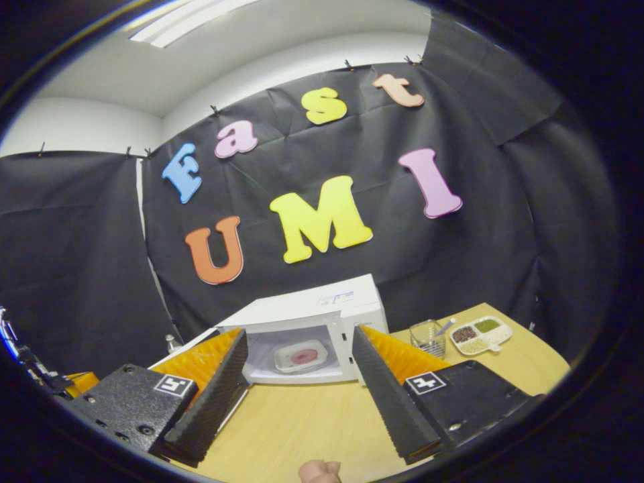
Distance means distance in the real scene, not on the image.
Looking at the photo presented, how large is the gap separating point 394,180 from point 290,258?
53.2 centimetres

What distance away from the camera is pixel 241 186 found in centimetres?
86.8

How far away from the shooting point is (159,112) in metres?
1.474

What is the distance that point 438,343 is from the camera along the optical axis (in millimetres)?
419

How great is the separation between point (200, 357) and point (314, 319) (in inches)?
13.91

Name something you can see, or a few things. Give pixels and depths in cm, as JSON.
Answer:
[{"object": "white square dish", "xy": [300, 357], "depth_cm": 53.0}]

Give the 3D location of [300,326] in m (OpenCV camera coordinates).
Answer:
(-0.041, 0.206, 0.427)

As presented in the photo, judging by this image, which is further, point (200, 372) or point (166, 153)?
point (166, 153)

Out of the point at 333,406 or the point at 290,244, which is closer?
the point at 333,406

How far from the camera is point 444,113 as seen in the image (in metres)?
0.709

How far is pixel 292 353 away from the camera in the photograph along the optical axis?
553mm

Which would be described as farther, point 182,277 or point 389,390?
point 182,277

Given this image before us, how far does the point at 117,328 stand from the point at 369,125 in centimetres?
156.7

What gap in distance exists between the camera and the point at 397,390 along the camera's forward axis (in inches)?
2.77

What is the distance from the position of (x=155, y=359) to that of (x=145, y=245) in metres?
0.719

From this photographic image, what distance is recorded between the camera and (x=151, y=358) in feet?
2.148

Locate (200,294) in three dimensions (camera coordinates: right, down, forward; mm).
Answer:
(-554, 279, 853)

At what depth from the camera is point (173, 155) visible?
0.920 meters
